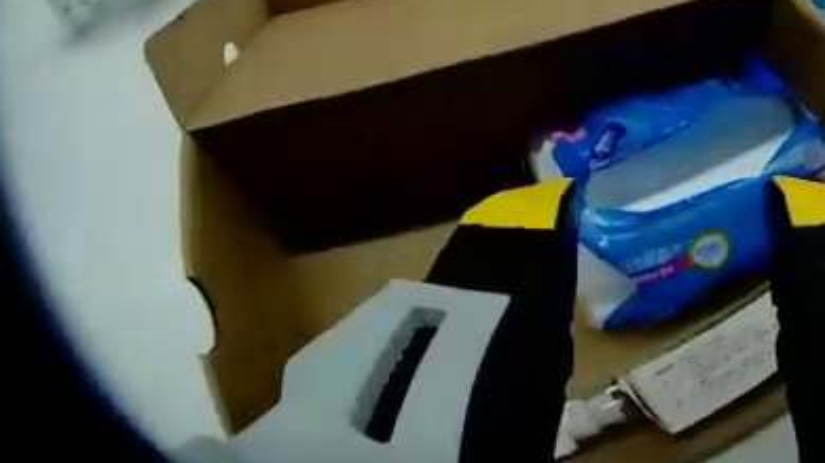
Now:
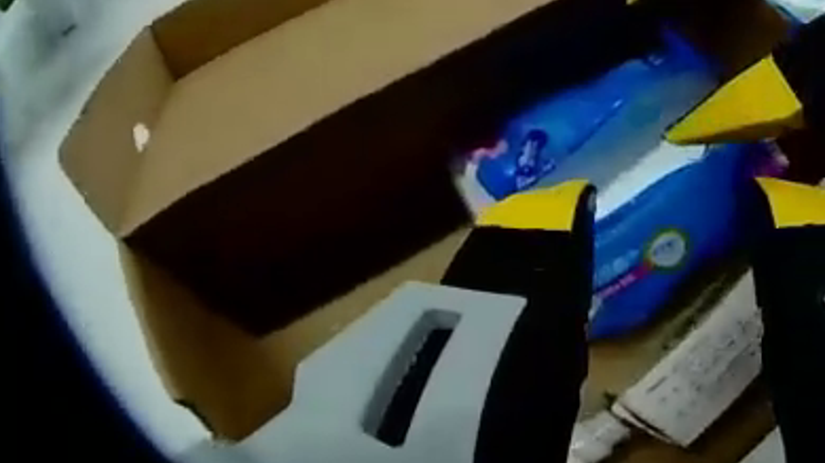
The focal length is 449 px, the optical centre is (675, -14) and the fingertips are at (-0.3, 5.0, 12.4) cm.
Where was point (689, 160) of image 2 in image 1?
[747, 174]
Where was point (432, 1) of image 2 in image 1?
out of view
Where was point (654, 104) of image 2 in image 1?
[726, 121]
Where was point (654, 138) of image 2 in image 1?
[721, 150]
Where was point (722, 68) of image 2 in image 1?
[797, 99]
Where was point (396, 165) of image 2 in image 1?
[478, 130]
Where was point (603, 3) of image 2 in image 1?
[697, 22]
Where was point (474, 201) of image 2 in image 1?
[544, 175]
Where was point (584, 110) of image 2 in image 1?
[663, 114]
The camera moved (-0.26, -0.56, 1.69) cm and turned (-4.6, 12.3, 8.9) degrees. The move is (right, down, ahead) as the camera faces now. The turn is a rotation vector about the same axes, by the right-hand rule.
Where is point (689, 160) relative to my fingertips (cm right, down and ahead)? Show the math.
Match in image 1: (747, 174)
Lens distortion: too large to triangulate
Estimated depth: about 15.8 cm
Right of the camera: about 0.5 cm
Down from the camera: about 6.5 cm
Offset = (right, down, depth) - fingertips = (0.5, 6.5, 15.8) - (-0.3, 5.0, 12.4) = (0.8, 1.5, 3.4) cm
Between the fingers? no
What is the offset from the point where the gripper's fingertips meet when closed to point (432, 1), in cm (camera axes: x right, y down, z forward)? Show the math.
Match in image 1: out of view, so can't triangulate
Estimated depth: about 18.4 cm
Right of the camera: about -11.1 cm
Down from the camera: about 0.7 cm
Offset = (right, down, depth) - fingertips = (-11.1, 0.7, 18.4) - (-0.3, 5.0, 12.4) = (-10.8, -4.3, 6.0) cm
Between the fingers? no
